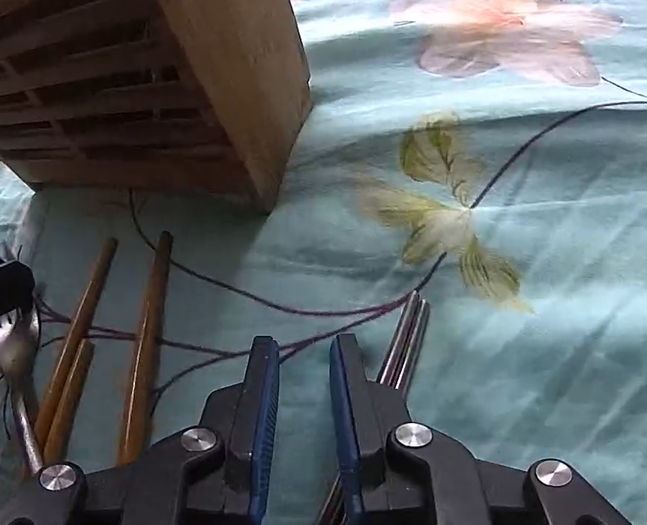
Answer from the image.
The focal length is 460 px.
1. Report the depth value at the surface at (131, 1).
~0.08 meters
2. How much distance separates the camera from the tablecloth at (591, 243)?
~0.12 meters
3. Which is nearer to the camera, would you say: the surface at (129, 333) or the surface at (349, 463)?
the surface at (349, 463)
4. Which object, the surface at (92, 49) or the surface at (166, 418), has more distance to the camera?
the surface at (166, 418)
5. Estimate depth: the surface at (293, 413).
~0.12 meters
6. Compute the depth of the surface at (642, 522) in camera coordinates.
~0.08 meters
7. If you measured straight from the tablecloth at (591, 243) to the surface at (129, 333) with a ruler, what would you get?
~0.14 meters
